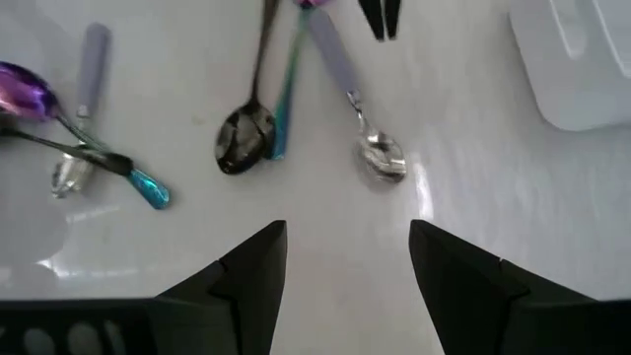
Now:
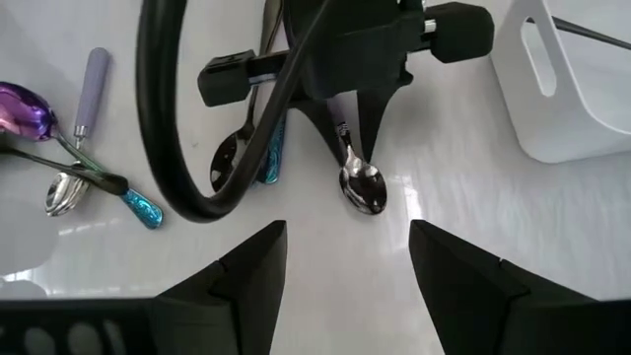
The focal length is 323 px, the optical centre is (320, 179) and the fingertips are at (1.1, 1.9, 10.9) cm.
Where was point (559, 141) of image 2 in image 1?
[585, 106]
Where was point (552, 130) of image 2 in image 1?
[577, 94]
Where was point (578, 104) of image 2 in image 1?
[611, 63]
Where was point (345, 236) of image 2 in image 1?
[359, 211]
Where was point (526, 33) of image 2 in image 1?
out of view
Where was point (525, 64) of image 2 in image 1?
[548, 22]
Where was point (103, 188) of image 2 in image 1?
[107, 169]
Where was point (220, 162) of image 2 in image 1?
[225, 137]
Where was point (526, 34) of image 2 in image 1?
out of view
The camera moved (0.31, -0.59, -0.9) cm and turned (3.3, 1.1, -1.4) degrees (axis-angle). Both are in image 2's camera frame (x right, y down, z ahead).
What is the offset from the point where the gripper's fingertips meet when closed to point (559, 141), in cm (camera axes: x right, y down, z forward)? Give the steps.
Same point in image 1: (585, 106)
Lens distortion: small
Without the rotation = (585, 106) rotated by (-3.3, -1.1, 1.4) degrees = (574, 133)
Parallax in x = 574 - 559 = 15 px
Pixels from centre = 574 - 320 = 254 px
Depth = (focal length × move right - pixels from centre × move ahead) / parallax = (323 × 0.31 - 254 × (-0.9)) / 15 = (100.13 - (-228.6)) / 15 = 328.73 / 15 = 21.9 cm
Right of the camera ≈ 16.5 cm
Down from the camera ≈ -2.6 cm
Offset = (right, down, depth) - fingertips = (16.5, -2.6, 21.9) - (1.1, 1.9, 10.9) = (15.4, -4.5, 11.0) cm
Between the fingers? no
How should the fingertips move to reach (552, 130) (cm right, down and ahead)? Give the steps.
Same point in image 1: (577, 94)
Lens distortion: small
Without the rotation = (577, 94) rotated by (-3.3, -1.1, 1.4) degrees = (566, 121)
Parallax in x = 566 - 552 = 14 px
Pixels from centre = 566 - 320 = 246 px
Depth = (focal length × move right - pixels from centre × move ahead) / parallax = (323 × 0.31 - 246 × (-0.9)) / 14 = (100.13 - (-221.4)) / 14 = 321.53 / 14 = 23.0 cm
Right of the camera ≈ 16.8 cm
Down from the camera ≈ -3.5 cm
Offset = (right, down, depth) - fingertips = (16.8, -3.5, 23.0) - (1.1, 1.9, 10.9) = (15.7, -5.4, 12.1) cm
Between the fingers? no
